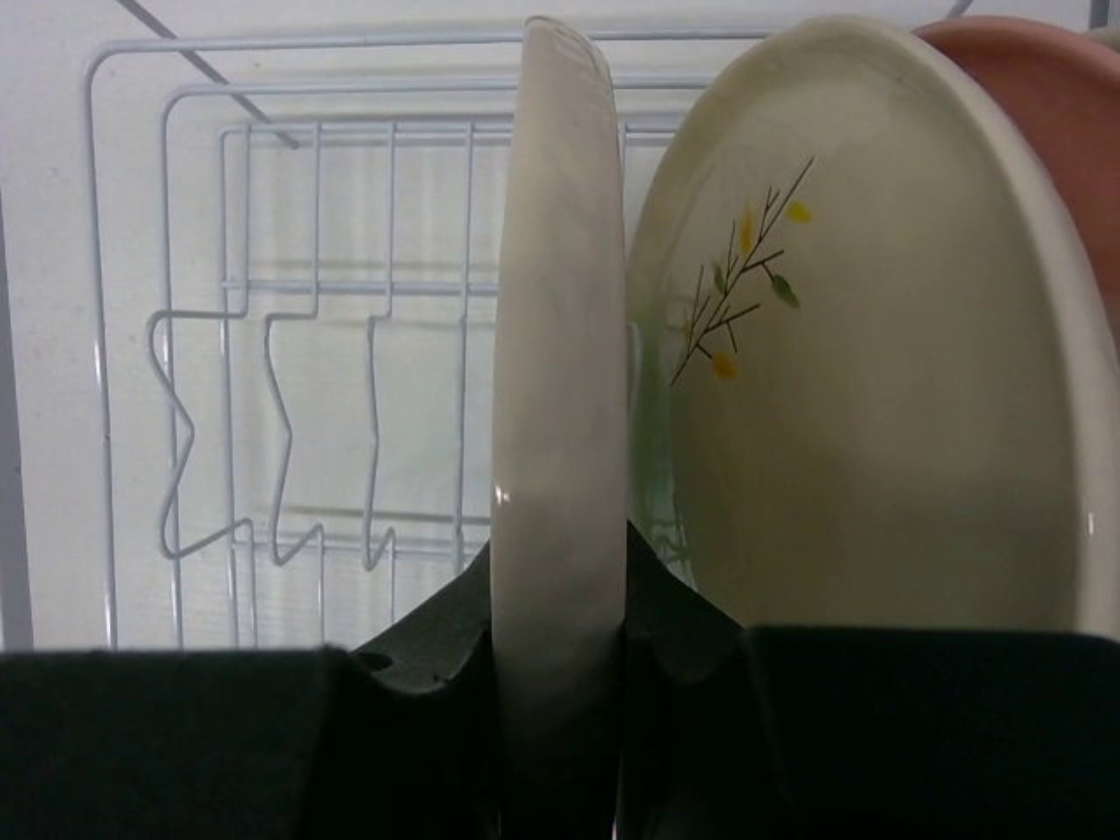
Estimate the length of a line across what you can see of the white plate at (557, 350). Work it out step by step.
Physical span ≈ 1.7 cm
Edges: (492, 428), (625, 428)
Apparent span = 625 − 492 = 133 px
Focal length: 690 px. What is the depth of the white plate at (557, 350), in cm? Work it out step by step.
Distance = focal length × physical span ÷ apparent span = 690 × 1.7 ÷ 133 = 8.8 cm
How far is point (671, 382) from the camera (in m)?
0.216
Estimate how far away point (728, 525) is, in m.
0.181
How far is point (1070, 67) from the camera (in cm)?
11.1
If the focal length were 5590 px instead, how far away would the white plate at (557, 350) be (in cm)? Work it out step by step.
Distance = focal length × physical span ÷ apparent span = 5590 × 1.7 ÷ 133 = 71.5 cm
